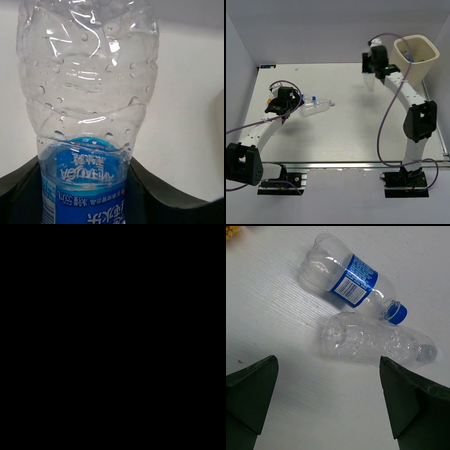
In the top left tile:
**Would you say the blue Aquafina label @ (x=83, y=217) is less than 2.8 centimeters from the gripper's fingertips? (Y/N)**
N

